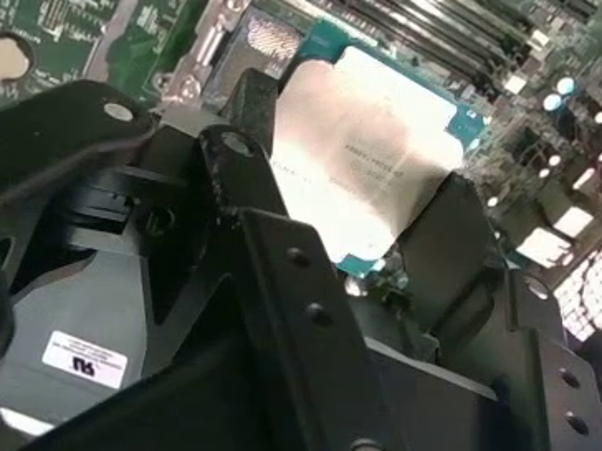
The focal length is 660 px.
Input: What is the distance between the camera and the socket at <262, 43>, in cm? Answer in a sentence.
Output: In camera coordinates, the socket at <262, 43> has a depth of 28.9 cm.
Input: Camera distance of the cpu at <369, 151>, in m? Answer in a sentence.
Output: Seen from the camera, the cpu at <369, 151> lies at a depth of 0.144 m.
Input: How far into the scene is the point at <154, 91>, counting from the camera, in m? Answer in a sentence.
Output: Relative to the camera, the point at <154, 91> sits at a depth of 0.306 m.
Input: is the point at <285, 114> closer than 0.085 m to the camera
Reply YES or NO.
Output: NO
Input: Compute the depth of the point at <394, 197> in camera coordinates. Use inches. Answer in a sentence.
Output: The point at <394, 197> sits 5.9 in from the camera.
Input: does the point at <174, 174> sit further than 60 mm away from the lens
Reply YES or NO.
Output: YES
